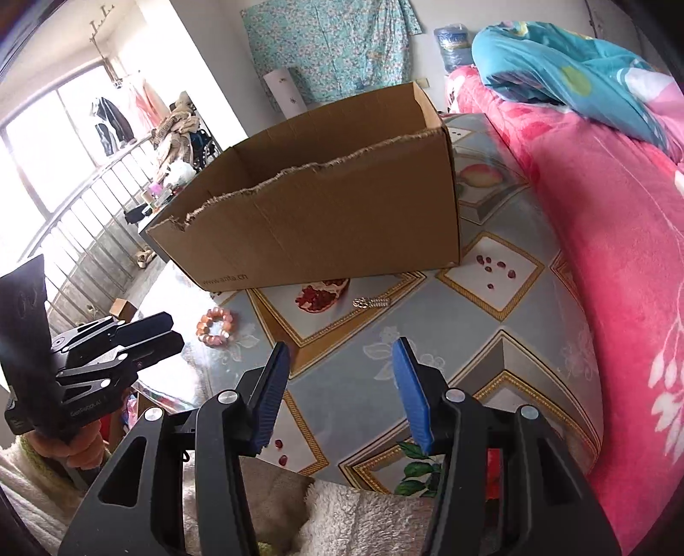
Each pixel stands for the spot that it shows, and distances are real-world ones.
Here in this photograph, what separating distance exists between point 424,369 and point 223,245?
0.679ft

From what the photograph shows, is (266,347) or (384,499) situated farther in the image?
(266,347)

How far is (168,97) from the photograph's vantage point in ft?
5.624

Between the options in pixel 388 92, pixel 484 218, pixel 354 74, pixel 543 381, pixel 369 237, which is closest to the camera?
pixel 543 381

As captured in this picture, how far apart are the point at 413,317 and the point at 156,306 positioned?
38.9 cm

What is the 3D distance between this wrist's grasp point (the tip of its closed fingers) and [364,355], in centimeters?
5.8

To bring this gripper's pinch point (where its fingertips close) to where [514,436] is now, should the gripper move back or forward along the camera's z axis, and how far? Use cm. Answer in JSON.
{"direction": "back", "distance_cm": 7.3}

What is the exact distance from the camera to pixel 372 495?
125 mm

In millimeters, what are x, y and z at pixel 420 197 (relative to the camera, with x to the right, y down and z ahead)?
(52, -54, 156)

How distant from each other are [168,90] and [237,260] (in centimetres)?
283.3

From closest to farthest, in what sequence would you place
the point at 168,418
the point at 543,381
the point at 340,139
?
1. the point at 168,418
2. the point at 543,381
3. the point at 340,139

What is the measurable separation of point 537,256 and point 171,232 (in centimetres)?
34.0

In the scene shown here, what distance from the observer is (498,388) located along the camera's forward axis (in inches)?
5.03

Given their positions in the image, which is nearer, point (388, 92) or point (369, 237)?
point (369, 237)

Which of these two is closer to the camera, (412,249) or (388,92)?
(412,249)

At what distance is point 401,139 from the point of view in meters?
0.128

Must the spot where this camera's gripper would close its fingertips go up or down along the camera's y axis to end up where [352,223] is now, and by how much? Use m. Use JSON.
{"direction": "up", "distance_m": 0.079}

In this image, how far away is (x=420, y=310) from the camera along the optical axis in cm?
18.8

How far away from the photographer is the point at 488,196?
0.766 ft

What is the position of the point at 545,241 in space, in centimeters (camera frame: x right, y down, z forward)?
(18.5, -3.7, 18.1)

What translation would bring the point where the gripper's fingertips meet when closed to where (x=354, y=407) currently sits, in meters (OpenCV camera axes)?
(0.009, 0.045, 0.030)

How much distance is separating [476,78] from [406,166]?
2.144 ft

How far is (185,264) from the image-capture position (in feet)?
0.883

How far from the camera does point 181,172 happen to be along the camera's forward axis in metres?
1.477

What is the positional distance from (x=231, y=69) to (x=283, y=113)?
669 mm

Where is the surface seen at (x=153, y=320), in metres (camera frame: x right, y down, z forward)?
(-0.158, 0.032, 0.182)

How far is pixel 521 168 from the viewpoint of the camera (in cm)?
26.7
